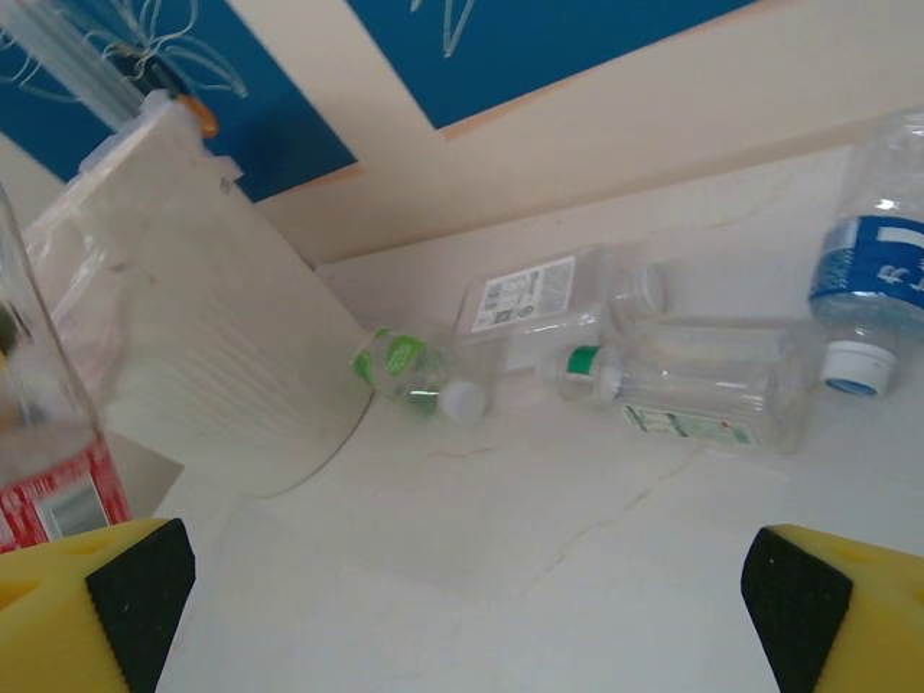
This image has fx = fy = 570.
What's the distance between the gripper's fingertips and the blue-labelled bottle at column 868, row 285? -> Around 29.4 centimeters to the blue-labelled bottle at column 868, row 285.
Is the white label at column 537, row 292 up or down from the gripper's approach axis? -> In the gripper frame, the vertical direction toward the white label at column 537, row 292 is down.
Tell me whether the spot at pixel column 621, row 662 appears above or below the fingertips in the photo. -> The spot at pixel column 621, row 662 appears below the fingertips in the photo.
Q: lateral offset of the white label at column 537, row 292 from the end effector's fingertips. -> That's 5.7 centimeters right.
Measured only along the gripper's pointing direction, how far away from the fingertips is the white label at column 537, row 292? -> Roughly 35.3 centimeters.
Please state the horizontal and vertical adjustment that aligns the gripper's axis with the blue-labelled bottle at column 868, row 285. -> Move the gripper 20.8 centimeters right and 3.0 centimeters down.
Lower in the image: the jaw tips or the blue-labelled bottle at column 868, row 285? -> The jaw tips are lower in the image.
